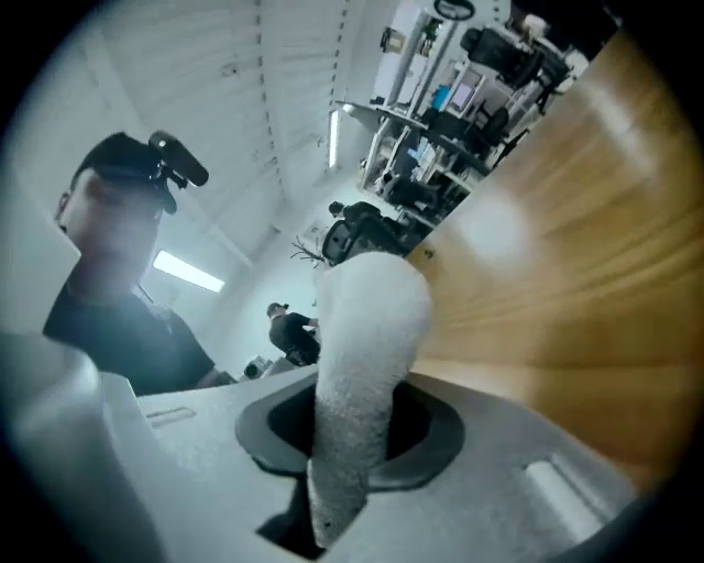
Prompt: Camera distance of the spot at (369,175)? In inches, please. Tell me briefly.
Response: Seen from the camera, the spot at (369,175) lies at a depth of 134 in.

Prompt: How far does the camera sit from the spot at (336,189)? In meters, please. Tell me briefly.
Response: Measured from the camera, the spot at (336,189) is 3.50 m away.

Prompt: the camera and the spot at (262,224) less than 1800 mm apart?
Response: No.

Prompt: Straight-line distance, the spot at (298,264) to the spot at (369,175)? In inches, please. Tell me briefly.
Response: Straight-line distance, the spot at (298,264) to the spot at (369,175): 100 in.

